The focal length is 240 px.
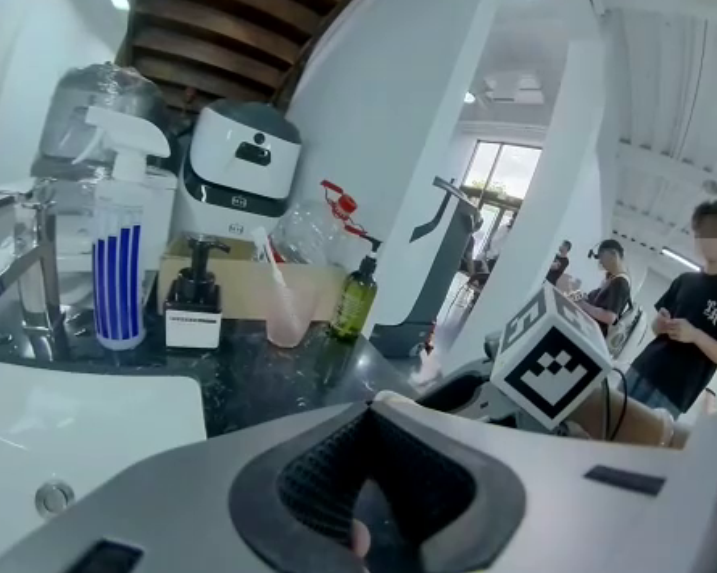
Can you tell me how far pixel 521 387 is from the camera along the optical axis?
0.476 feet

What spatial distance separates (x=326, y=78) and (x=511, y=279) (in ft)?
5.610

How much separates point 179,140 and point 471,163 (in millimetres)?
5716

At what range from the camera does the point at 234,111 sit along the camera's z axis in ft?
2.926

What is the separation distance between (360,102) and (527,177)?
4.881 m

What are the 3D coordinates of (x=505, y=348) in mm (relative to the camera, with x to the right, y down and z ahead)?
(116, 50, 172)

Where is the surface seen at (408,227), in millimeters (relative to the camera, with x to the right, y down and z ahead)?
(164, -194, 776)

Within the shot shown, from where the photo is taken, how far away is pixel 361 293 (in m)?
0.406

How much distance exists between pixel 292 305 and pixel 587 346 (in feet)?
1.112

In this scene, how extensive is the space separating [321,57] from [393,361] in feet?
7.628

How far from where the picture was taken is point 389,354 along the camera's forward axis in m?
1.413

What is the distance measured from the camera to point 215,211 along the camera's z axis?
100.8 cm

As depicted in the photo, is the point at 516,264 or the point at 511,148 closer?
the point at 516,264

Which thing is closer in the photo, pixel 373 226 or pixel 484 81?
pixel 373 226

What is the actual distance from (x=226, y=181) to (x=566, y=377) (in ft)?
4.134

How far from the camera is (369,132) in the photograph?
872 mm

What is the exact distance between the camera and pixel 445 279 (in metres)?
1.409

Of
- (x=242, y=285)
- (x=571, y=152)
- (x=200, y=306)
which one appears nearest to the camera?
(x=200, y=306)

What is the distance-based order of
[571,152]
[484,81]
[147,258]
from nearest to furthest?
1. [147,258]
2. [571,152]
3. [484,81]

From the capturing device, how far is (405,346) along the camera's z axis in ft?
4.792

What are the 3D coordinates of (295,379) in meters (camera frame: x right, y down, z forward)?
(-0.082, 0.122, 0.303)

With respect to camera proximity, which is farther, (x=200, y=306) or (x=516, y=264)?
(x=516, y=264)

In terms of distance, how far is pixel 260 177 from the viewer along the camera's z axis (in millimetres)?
1062
